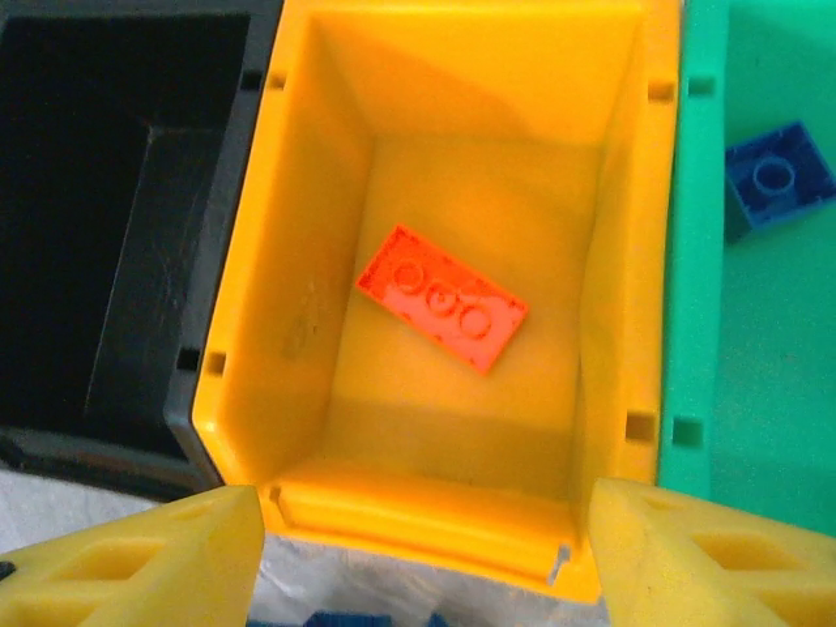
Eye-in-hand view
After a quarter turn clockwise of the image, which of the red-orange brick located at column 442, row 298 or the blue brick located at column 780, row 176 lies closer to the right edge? the blue brick
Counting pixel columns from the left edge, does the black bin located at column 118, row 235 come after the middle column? no
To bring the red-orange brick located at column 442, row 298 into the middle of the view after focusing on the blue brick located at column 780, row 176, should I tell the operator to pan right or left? left
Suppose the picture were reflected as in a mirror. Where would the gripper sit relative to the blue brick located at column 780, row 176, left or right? right
